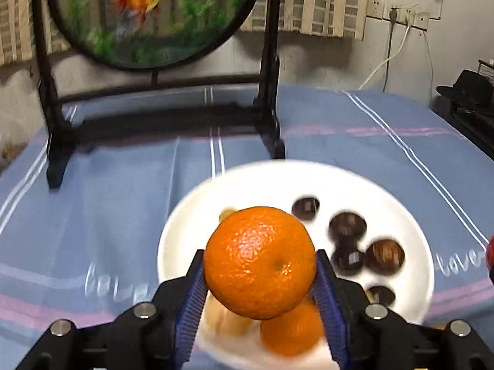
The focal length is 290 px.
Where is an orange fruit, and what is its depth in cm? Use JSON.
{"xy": [260, 266], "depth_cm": 9.5}
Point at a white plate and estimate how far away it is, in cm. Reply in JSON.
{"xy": [268, 183], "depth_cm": 34.4}
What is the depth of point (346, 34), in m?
0.91
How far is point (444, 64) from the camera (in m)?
1.13
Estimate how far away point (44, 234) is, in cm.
26.8
